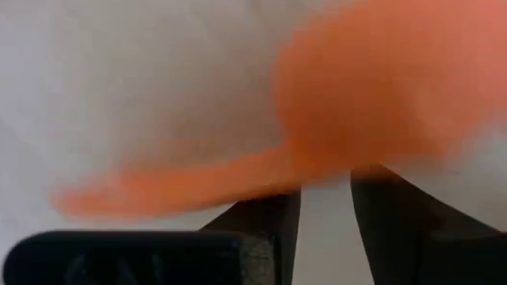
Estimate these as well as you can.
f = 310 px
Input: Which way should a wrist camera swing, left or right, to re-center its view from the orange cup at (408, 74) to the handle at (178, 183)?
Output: left
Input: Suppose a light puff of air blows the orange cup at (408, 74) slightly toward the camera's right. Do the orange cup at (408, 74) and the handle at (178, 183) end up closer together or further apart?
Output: further apart
